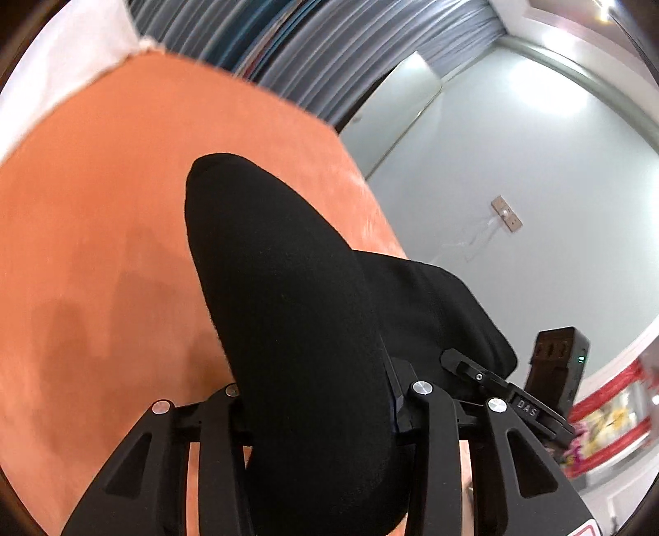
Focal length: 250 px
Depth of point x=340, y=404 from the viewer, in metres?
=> 0.065 metres
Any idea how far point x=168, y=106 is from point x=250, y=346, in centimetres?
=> 69.5 centimetres
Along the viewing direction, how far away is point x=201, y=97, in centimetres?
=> 57.7 centimetres
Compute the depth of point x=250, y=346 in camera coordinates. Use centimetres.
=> 7.1 centimetres
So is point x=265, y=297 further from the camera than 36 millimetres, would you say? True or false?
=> True
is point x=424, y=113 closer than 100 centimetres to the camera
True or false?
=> False
